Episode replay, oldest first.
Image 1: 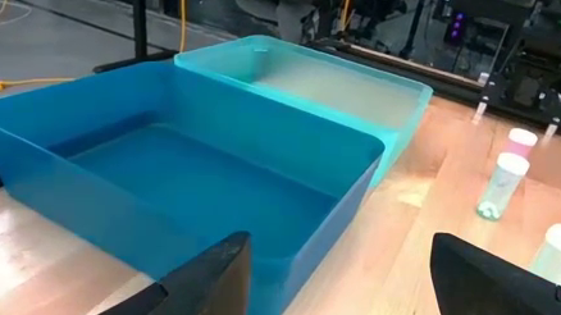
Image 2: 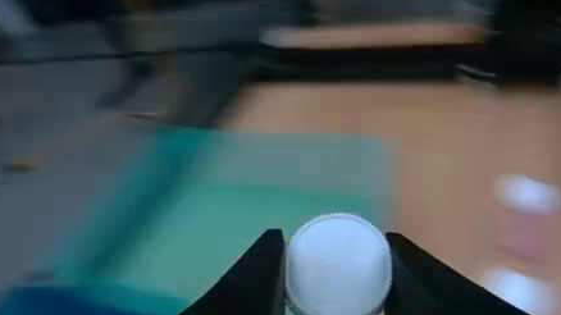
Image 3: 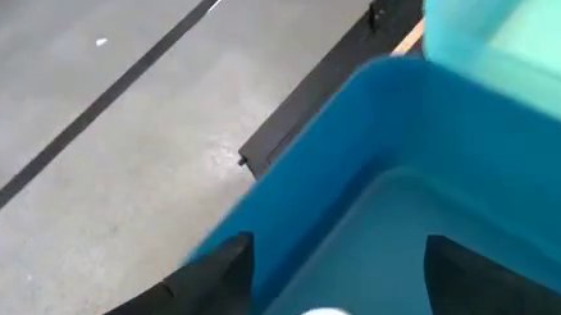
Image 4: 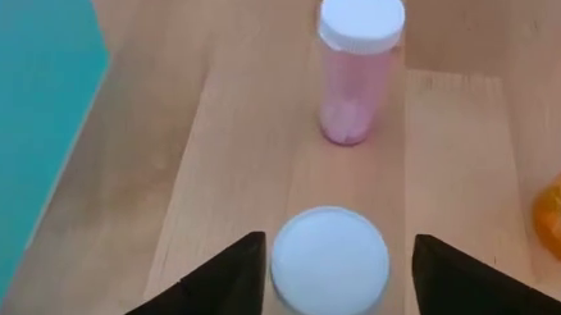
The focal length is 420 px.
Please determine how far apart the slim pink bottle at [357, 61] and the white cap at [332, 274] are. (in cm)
~7.6 cm

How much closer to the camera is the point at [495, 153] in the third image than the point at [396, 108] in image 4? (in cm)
3.3 cm

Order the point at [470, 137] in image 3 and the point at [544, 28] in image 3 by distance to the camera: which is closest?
the point at [470, 137] in image 3

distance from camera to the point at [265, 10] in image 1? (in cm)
~258.5 cm

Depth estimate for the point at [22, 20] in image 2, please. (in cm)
~456.9 cm

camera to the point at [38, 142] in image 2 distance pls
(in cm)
~277.0 cm

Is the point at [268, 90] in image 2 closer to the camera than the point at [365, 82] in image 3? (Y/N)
N

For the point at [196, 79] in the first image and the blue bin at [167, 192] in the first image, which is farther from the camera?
the point at [196, 79] in the first image

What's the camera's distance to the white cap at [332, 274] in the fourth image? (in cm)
~8.7 cm

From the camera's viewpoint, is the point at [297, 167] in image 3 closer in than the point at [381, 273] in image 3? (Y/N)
Y

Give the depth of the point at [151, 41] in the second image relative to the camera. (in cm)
~368.4 cm

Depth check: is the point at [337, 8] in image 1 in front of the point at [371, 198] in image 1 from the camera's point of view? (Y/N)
N

